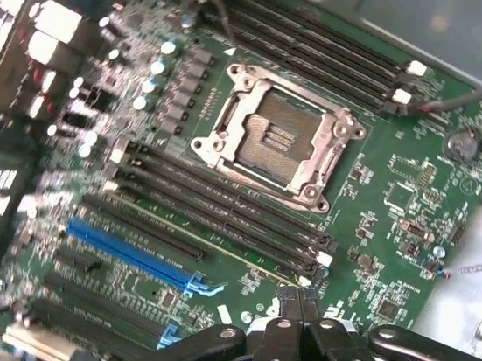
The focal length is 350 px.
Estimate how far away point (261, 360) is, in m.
0.084
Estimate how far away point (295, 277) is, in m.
0.234
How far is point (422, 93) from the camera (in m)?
0.235
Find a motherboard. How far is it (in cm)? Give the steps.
Location: (222, 168)
Edge pixels: (51, 125), (426, 300)
Span in pixels = √((426 − 51)² + (300 − 125)²) = 414 px
True span ≈ 28.2 cm
Distance = focal length × true span ÷ span in pixels = 350 × 28.2 ÷ 414 = 23.8 cm
